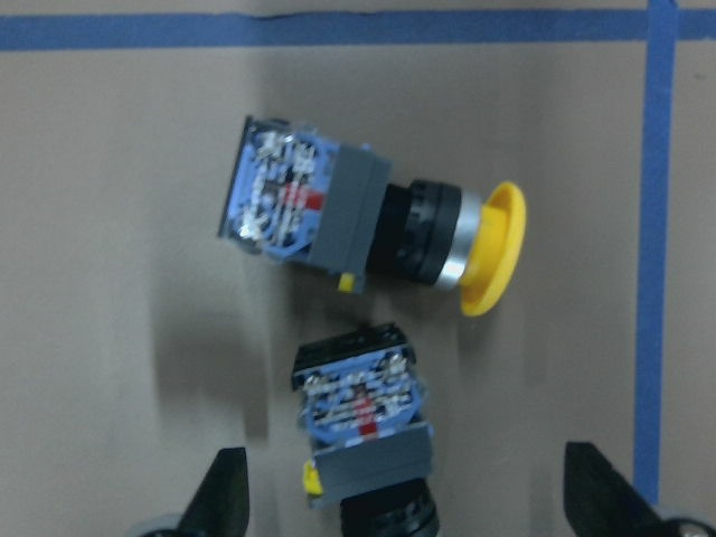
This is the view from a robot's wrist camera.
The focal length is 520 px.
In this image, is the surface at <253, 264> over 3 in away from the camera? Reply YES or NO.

YES

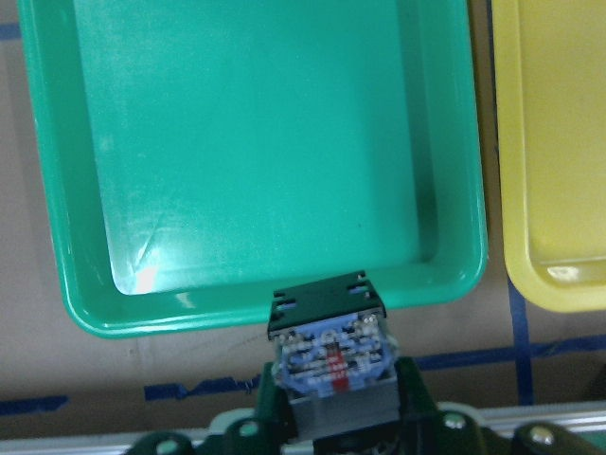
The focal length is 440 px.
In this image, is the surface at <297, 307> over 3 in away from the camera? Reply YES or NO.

YES

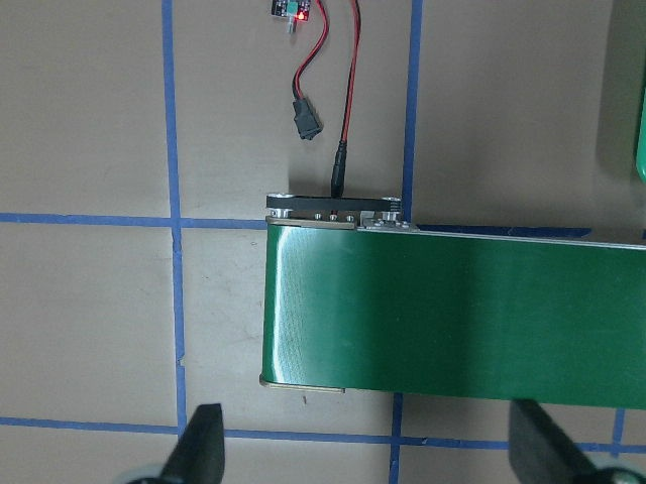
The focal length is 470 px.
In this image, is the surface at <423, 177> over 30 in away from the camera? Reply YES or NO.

NO

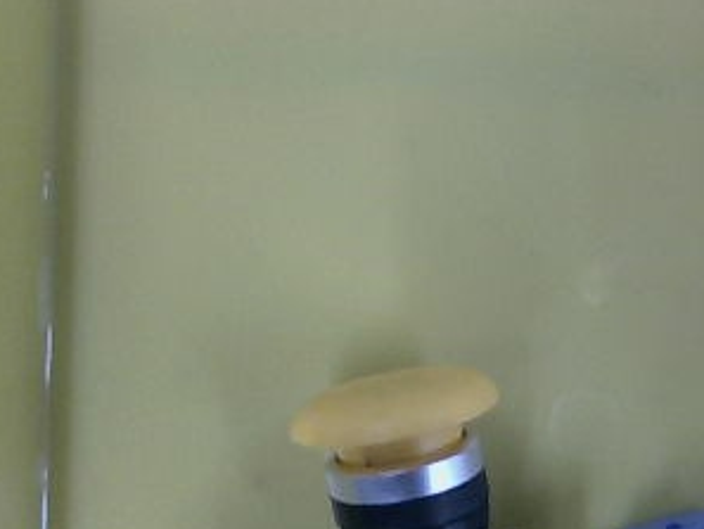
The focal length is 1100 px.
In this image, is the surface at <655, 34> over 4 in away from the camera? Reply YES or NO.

YES

